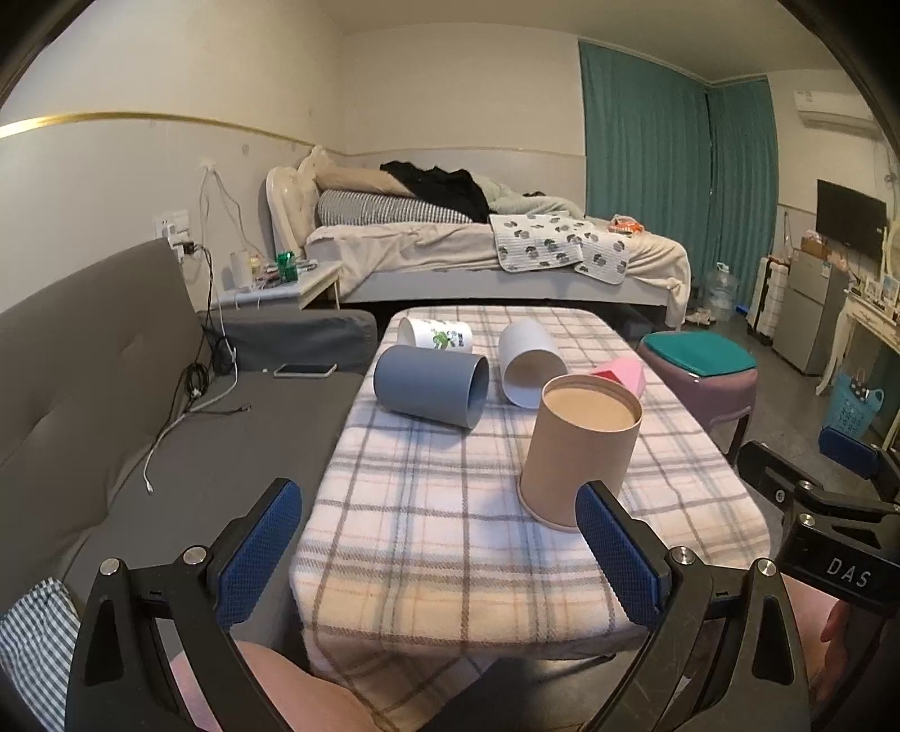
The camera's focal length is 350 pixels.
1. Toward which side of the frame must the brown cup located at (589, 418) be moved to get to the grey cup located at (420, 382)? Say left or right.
left
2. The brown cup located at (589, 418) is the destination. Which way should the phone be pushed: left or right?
right
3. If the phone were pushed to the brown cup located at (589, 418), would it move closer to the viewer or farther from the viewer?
closer
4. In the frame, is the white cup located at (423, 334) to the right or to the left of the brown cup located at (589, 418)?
left
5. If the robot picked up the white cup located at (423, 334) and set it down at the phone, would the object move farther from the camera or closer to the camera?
farther
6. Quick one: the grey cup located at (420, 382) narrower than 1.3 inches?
No.
